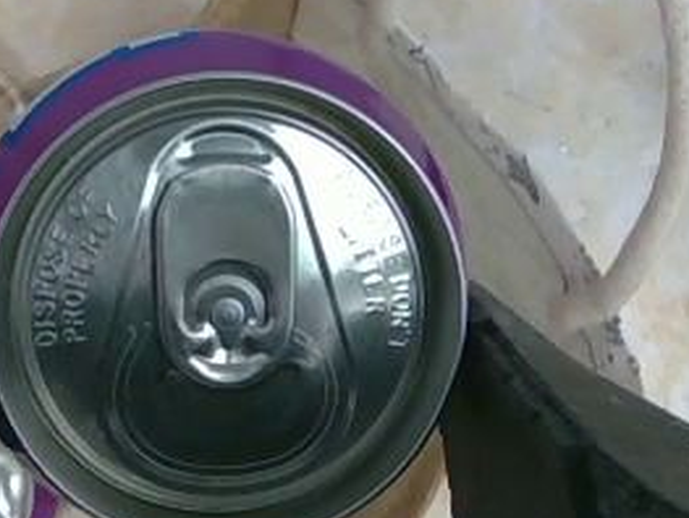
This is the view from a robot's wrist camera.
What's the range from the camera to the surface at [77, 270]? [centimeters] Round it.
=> Somewhere near 11 cm.
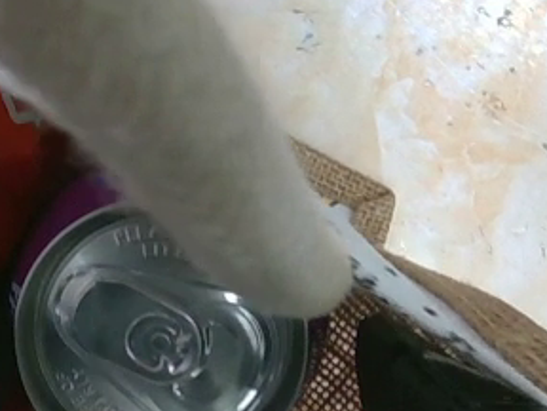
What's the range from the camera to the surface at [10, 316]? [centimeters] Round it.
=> Somewhere near 14 cm.
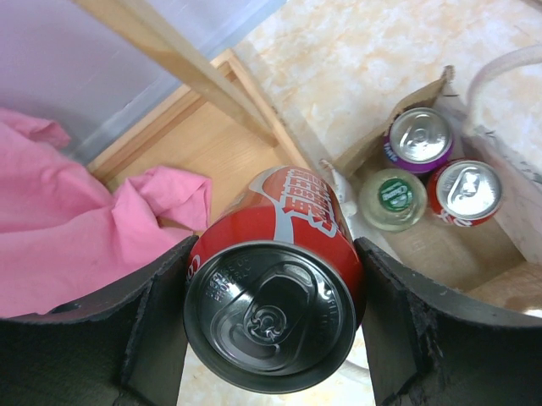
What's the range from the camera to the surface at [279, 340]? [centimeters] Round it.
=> Somewhere near 10 cm.
